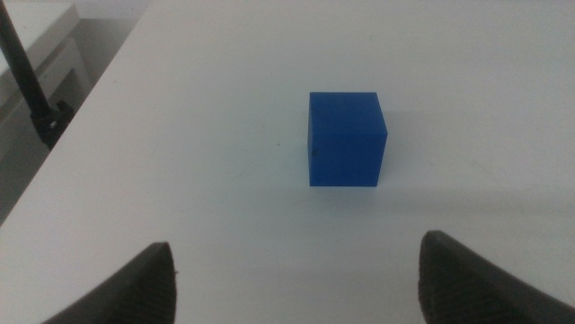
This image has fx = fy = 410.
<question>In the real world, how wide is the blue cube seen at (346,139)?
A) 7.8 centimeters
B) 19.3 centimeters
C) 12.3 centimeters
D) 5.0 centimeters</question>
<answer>D</answer>
